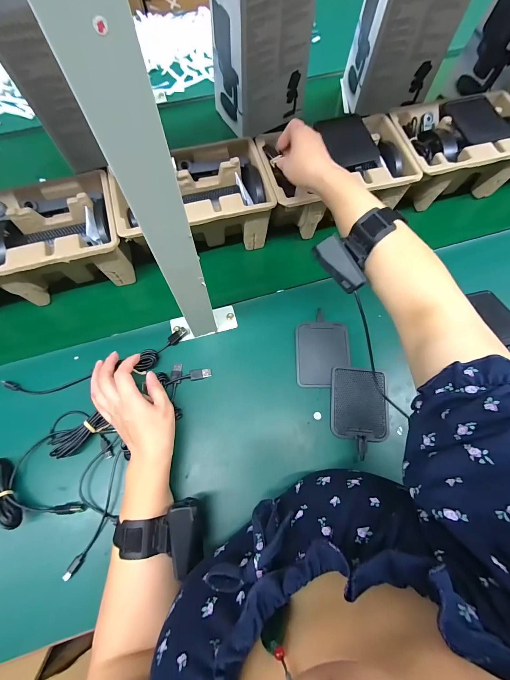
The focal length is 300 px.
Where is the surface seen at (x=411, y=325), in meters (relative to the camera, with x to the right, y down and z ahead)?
(0.164, -0.015, 0.311)

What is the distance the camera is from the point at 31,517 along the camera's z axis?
1.233 feet

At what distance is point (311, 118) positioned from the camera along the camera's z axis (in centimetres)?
71.4

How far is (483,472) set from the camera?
0.176m

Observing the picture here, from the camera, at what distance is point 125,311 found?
1.888 feet

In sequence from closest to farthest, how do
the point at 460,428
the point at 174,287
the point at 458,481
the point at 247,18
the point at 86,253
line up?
the point at 458,481 → the point at 460,428 → the point at 174,287 → the point at 86,253 → the point at 247,18

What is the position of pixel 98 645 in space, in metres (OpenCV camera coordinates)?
(-0.149, 0.292, 0.283)

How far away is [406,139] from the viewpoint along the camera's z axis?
0.470 metres

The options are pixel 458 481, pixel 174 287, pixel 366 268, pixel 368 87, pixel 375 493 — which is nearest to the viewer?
pixel 458 481

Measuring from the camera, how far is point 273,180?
1.437 ft

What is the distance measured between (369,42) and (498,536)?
762 millimetres

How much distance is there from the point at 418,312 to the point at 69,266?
0.477 m

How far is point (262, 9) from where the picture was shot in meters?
0.438

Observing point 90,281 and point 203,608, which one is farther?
point 90,281

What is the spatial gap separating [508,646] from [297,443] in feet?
0.948

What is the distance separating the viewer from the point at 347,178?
0.349 meters

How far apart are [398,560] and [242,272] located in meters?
0.494

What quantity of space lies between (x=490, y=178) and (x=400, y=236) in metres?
0.378

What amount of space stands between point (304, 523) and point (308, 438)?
169mm

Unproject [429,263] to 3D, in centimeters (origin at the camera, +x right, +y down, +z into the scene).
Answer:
(18.5, -8.1, 31.3)

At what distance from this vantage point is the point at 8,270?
0.374m

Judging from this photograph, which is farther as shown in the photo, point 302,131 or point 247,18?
point 247,18
